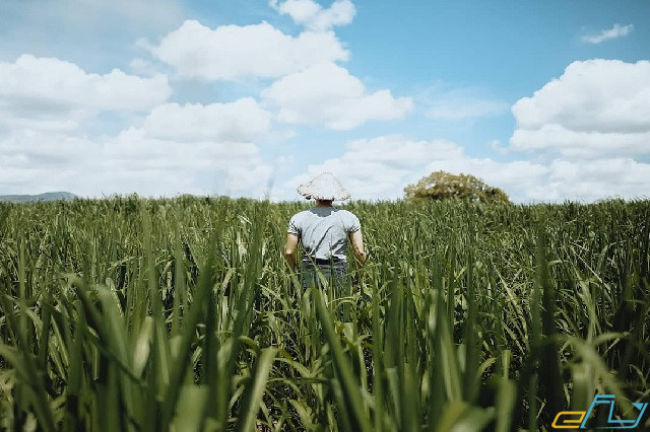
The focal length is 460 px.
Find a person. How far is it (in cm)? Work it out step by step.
Pixel: (324, 233)
Edges: (321, 286), (325, 172)
Span in pixels = √((325 - 321)² + (286 - 172)²) = 114 px
Real span ≈ 84.0 cm
Distance = focal length · real span / span in pixels = 460 · 84.0 / 114 = 338.9 cm
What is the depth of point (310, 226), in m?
3.397
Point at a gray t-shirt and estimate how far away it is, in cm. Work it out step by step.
Pixel: (324, 231)
Edges: (287, 231), (361, 228)
Span in pixels = √((361 - 287)² + (231 - 228)²) = 74 px
Real span ≈ 53.7 cm
Distance = focal length · real span / span in pixels = 460 · 53.7 / 74 = 333.8 cm
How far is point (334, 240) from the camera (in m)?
3.409
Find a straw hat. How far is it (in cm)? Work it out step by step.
Pixel: (324, 189)
Edges: (298, 187), (348, 193)
Span in pixels = √((348 - 298)² + (193 - 187)²) = 50 px
Real span ≈ 38.2 cm
Distance = focal length · real span / span in pixels = 460 · 38.2 / 50 = 351.4 cm
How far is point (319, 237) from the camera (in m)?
3.388
